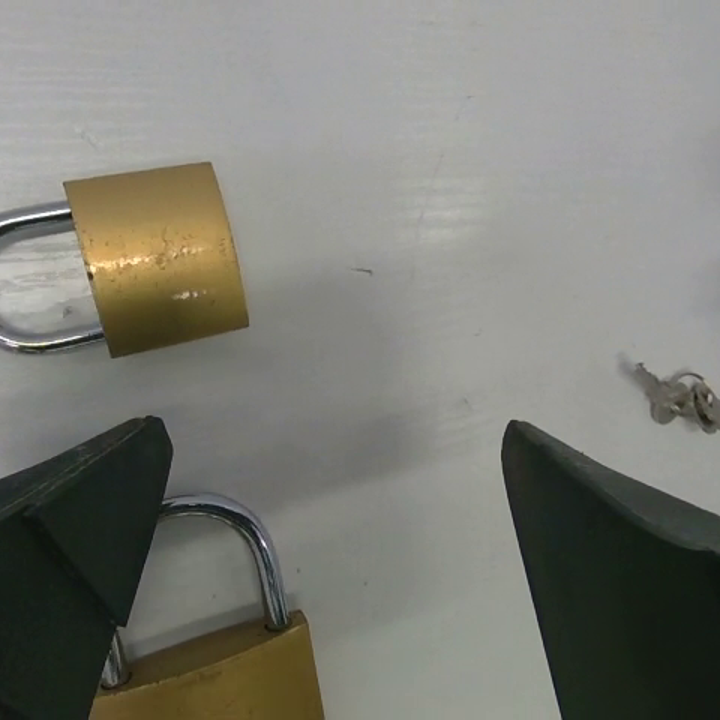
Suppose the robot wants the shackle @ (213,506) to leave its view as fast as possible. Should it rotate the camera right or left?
right
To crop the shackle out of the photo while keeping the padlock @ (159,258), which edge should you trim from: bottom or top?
bottom
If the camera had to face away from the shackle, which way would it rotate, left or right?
right
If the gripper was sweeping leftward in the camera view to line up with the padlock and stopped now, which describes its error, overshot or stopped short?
stopped short
